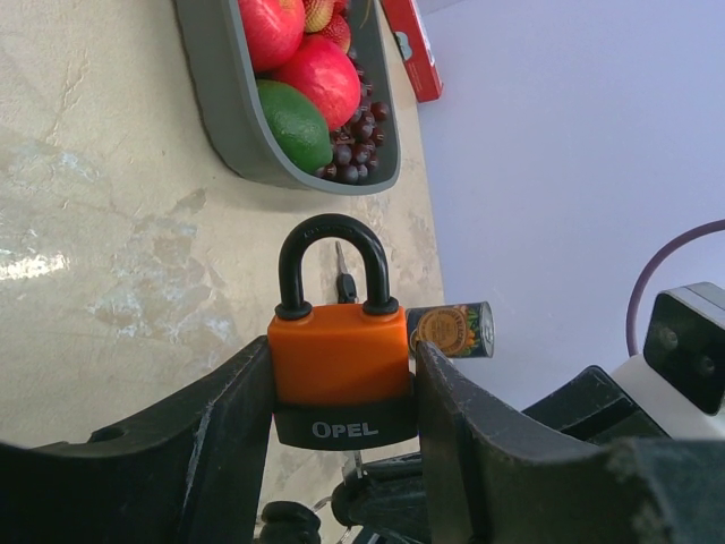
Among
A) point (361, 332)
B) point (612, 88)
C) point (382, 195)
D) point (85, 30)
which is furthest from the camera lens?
point (612, 88)

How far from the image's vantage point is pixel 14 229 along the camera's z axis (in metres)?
0.203

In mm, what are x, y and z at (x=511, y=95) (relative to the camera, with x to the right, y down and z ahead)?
(246, -311, 760)

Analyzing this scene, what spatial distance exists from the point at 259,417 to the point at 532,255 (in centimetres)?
72.6

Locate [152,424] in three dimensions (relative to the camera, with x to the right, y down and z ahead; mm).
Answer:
(-38, 26, 77)

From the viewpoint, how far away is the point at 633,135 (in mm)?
689

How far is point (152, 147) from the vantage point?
0.904 feet

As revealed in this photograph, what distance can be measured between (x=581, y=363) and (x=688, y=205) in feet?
0.971

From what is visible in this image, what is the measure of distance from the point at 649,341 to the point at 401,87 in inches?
24.44

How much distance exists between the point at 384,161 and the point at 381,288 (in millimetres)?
374

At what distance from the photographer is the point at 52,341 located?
212mm

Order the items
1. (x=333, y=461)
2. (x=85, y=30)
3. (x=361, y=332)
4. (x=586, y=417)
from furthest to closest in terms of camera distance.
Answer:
(x=333, y=461) > (x=85, y=30) > (x=586, y=417) > (x=361, y=332)

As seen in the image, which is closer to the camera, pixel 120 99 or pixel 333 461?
pixel 120 99

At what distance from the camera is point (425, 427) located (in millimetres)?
114

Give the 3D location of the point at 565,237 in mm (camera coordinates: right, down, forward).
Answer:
(331, -64, 743)

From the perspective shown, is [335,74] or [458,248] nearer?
[335,74]

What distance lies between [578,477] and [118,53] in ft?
1.041

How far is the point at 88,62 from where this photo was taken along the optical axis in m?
0.245

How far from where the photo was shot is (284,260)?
0.420 feet

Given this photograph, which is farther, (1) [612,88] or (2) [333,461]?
(1) [612,88]

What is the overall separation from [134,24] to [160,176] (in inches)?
3.76

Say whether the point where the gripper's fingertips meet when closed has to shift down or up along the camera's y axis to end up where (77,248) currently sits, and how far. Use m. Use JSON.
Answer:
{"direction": "up", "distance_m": 0.038}

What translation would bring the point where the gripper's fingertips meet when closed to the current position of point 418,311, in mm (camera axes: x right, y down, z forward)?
(75, 24, 461)

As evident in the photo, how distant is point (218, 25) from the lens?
0.895 ft

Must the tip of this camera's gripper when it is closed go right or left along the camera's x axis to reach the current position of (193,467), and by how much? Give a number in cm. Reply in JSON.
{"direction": "left", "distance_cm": 2.1}

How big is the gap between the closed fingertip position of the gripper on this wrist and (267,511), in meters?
0.092

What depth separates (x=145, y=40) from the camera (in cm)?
28.0
